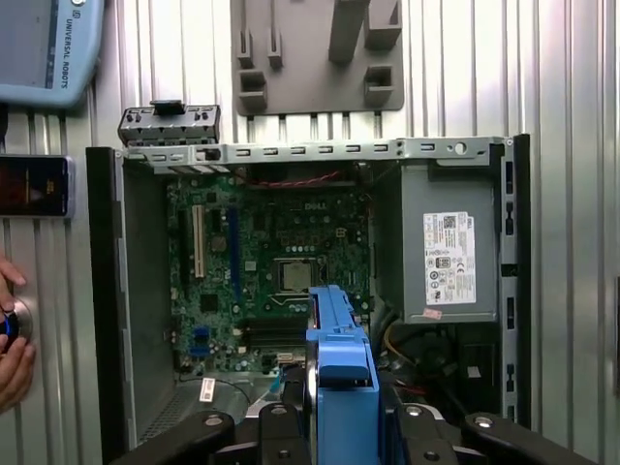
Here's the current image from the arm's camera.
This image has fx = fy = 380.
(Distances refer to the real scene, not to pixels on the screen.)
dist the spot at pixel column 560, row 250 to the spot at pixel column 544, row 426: 23 cm
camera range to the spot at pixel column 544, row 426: 48 cm
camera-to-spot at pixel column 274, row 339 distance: 47 cm
